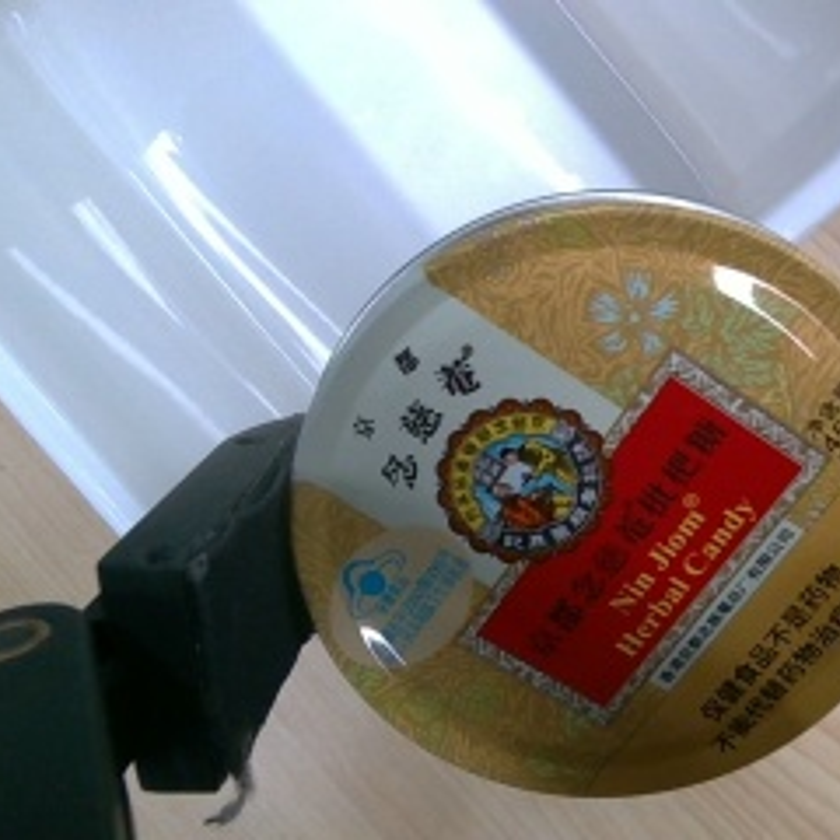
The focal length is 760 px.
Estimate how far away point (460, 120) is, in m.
0.257
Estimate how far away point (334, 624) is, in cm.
7.4
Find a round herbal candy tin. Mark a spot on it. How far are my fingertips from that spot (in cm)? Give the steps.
Where the fingertips would meet: at (594, 463), depth ≈ 11.2 cm
Round herbal candy tin: at (610, 491), depth ≈ 6.9 cm
Forward = object depth - fingertip depth = 6.9 - 11.2 = -4.3 cm
Right of the fingertips ≈ -0.2 cm
Down from the fingertips ≈ 0.0 cm
Distance = sqrt(forward^2 + right^2 + down^2) = sqrt((-4.3)^2 + (-0.2)^2 + 0.0^2) = 4.3 cm
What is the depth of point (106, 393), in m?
0.263
